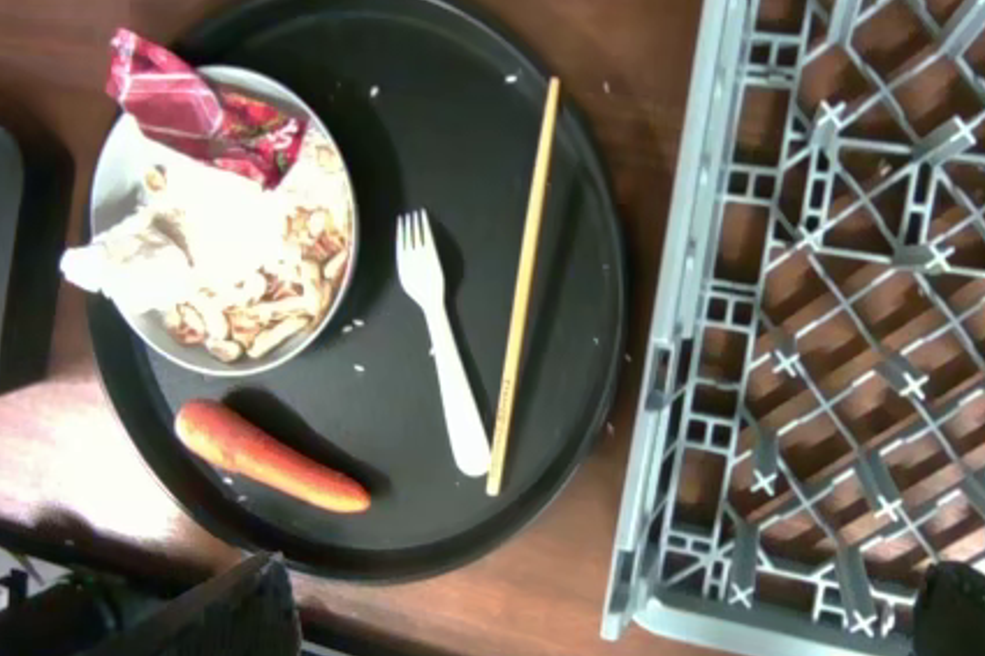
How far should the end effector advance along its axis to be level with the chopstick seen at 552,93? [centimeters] 34.3 centimeters.
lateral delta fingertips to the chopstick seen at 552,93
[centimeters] Left by 3.0 centimeters.
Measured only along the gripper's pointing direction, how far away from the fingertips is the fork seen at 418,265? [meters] 0.345 meters.
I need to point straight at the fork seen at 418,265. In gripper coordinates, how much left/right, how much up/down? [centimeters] Left by 11.2 centimeters and down by 8.2 centimeters.
